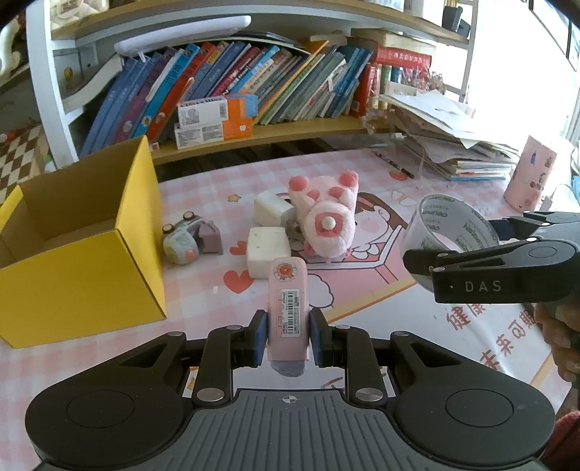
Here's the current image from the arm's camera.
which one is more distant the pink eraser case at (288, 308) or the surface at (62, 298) The surface at (62, 298)
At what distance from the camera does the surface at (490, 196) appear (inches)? 17.9 in
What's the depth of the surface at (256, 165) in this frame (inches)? 18.9 in
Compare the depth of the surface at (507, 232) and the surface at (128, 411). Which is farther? The surface at (507, 232)
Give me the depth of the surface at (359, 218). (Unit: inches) 14.6 in
